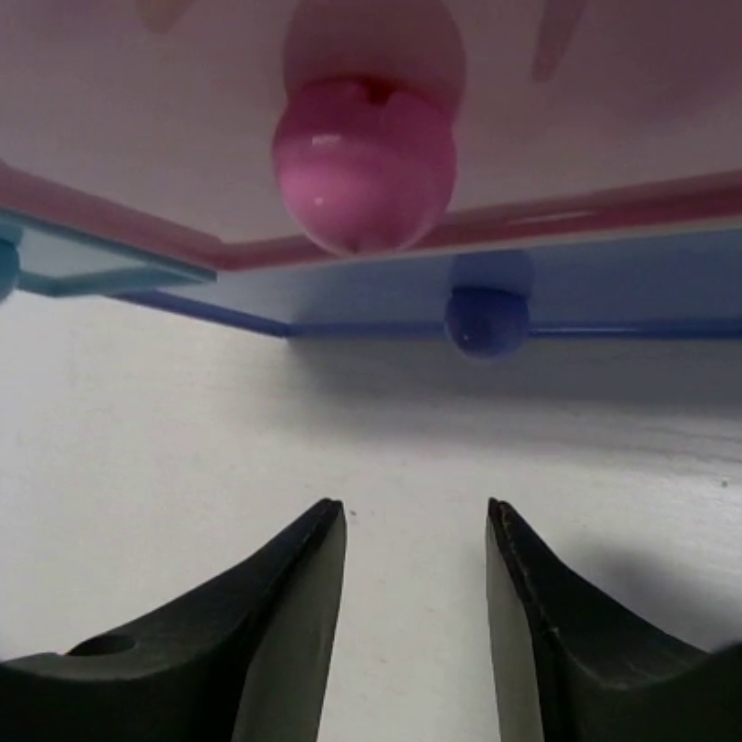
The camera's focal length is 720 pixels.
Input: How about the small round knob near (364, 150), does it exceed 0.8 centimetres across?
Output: Yes
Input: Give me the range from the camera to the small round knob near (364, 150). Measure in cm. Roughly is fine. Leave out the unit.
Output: 7
